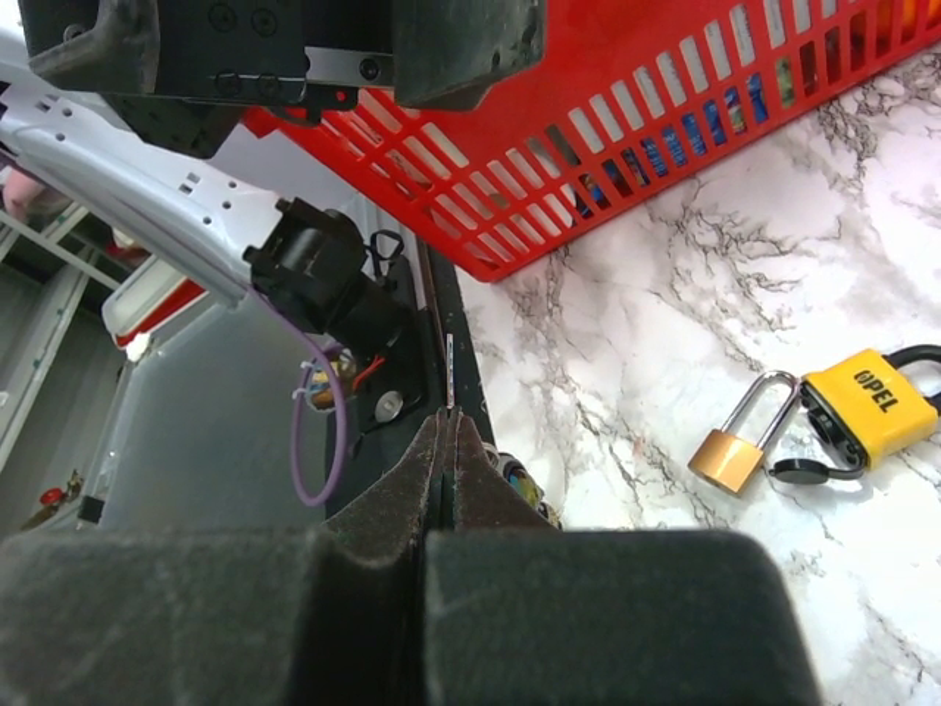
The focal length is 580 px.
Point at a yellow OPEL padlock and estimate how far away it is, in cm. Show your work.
Location: (868, 412)
Opposite edges: (850, 358), (860, 475)
Apparent span = sqrt((860 - 850)^2 + (475 - 358)^2) = 117 px
Physical span: about 5.5 cm
Distance = focal length * physical span / apparent span = 580 * 5.5 / 117 = 27.3 cm
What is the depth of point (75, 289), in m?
2.353
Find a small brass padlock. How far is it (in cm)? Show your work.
Location: (727, 459)
Opposite edges: (731, 414), (770, 443)
Apparent span = sqrt((770 - 731)^2 + (443 - 414)^2) = 49 px
Physical span: about 2.6 cm
Distance = focal length * physical span / apparent span = 580 * 2.6 / 49 = 30.8 cm
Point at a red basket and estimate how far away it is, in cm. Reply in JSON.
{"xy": [649, 88], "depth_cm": 36.1}
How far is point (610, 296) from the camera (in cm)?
41.6
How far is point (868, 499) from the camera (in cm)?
26.3
